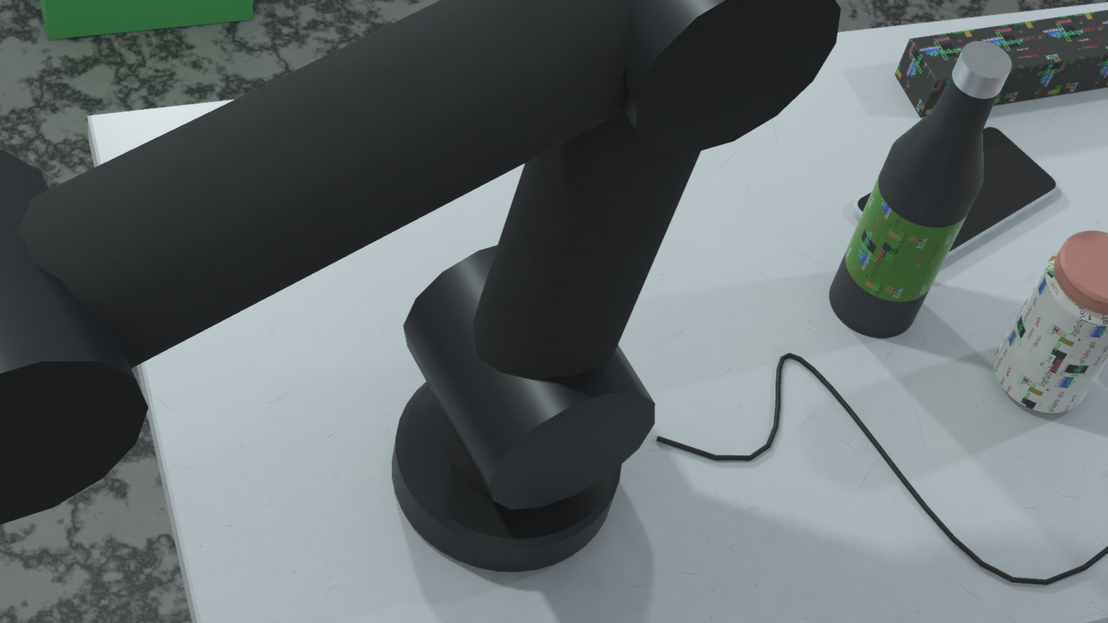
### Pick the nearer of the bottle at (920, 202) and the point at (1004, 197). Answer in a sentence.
Between the bottle at (920, 202) and the point at (1004, 197), the lens is nearest to the bottle at (920, 202).

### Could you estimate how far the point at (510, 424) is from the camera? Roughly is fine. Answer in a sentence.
The distance from the camera to the point at (510, 424) is 100 cm.

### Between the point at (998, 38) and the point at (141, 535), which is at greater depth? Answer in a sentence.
Of the point at (998, 38) and the point at (141, 535), the more distant from the viewpoint is the point at (141, 535).

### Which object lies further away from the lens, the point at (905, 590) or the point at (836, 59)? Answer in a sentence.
In terms of distance to the camera, between the point at (905, 590) and the point at (836, 59) the larger belongs to the point at (836, 59).

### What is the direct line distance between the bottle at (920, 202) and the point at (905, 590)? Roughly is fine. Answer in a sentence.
The straight-line distance between the bottle at (920, 202) and the point at (905, 590) is 23 cm.

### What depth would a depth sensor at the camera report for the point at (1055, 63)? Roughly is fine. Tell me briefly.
The point at (1055, 63) sits 139 cm from the camera.

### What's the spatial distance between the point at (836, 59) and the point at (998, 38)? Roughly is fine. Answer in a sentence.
A string stretched from the point at (836, 59) to the point at (998, 38) would measure 12 cm.

